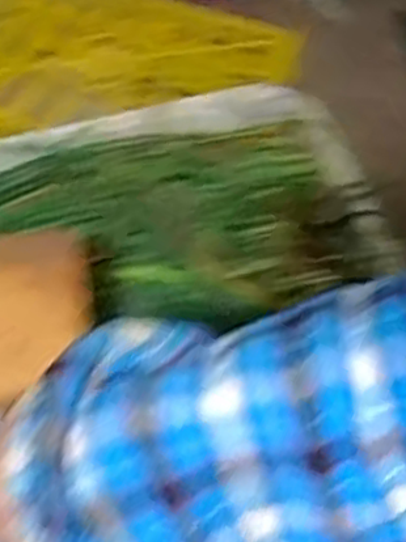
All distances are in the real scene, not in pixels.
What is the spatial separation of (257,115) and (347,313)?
606 millimetres

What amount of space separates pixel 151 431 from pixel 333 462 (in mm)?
69

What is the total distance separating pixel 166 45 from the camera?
119.1 cm

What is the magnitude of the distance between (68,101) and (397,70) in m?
0.671

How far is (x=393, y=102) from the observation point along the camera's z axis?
1.589 m

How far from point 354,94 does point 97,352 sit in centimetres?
132.0

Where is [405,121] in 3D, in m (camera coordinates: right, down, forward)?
(0.393, -0.290, 1.611)

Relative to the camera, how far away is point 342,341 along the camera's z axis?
12.97 inches

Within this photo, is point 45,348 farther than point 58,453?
Yes

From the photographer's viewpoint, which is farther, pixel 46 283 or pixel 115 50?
pixel 115 50

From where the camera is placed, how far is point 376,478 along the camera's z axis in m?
0.328

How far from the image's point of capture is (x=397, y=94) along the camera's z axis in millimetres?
1582

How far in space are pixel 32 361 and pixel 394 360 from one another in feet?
0.739

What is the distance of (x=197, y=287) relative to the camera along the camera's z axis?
2.457 ft

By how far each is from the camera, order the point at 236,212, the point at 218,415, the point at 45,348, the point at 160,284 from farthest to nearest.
1. the point at 236,212
2. the point at 160,284
3. the point at 45,348
4. the point at 218,415

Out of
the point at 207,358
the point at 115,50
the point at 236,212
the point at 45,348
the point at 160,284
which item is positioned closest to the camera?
the point at 207,358

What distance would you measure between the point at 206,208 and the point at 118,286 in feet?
0.512

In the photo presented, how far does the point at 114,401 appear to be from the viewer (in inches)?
13.41

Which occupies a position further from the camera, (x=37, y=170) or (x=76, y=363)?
(x=37, y=170)

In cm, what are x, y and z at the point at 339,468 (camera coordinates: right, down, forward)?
(5.1, 7.2, 32.8)

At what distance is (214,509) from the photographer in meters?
0.337

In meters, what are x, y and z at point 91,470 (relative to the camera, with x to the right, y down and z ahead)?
(-0.042, 0.073, 0.330)

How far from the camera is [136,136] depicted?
2.961 feet
